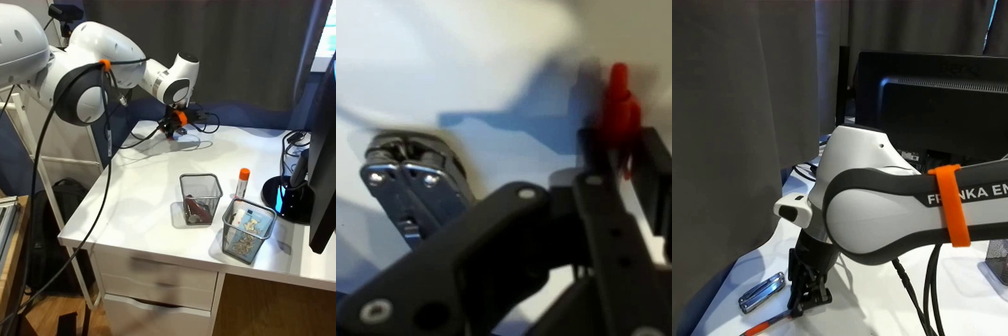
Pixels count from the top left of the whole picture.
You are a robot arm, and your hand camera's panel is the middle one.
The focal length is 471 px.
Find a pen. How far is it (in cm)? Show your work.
Pixel: (621, 118)
Edge pixels: (599, 116), (640, 125)
Apparent span = √((640 − 599)² + (125 − 116)²) = 42 px
Real span ≈ 1.4 cm
Distance = focal length × real span / apparent span = 471 × 1.4 / 42 = 15.7 cm
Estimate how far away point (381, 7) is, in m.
0.137
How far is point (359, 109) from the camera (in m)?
0.162
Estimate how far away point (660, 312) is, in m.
0.074
